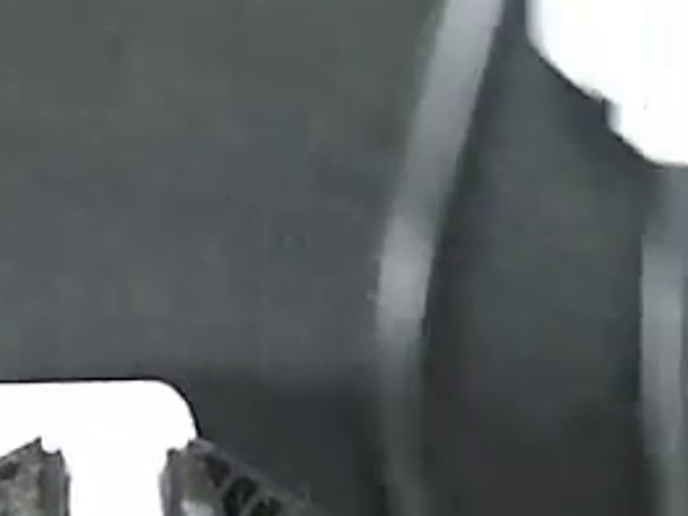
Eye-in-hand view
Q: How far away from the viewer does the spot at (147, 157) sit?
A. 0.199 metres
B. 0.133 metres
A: B.
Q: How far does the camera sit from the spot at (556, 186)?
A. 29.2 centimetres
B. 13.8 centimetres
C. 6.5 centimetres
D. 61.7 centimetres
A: B.
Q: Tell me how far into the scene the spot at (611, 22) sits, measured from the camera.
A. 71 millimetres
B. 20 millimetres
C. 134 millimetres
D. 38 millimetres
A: C.
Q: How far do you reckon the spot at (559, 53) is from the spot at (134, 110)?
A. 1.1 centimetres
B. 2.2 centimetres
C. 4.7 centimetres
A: C.
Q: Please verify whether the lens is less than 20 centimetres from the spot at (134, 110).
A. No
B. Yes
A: B.
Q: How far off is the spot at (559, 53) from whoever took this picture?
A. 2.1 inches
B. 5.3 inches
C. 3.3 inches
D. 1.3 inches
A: B.
